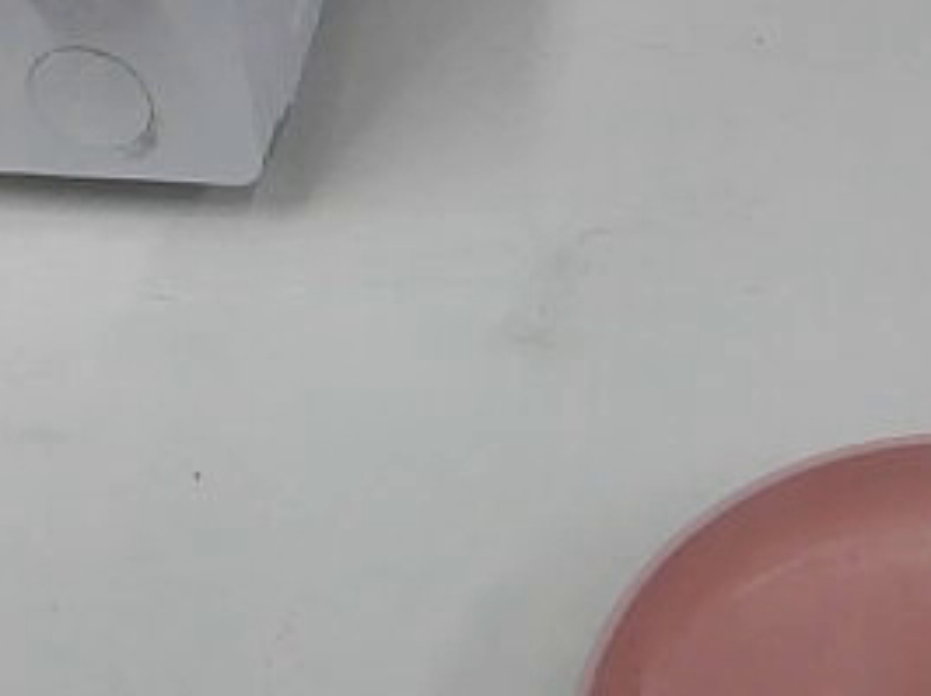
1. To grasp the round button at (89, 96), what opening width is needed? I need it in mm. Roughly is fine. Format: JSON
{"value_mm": 35}
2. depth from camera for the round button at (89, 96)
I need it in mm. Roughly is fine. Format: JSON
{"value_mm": 503}
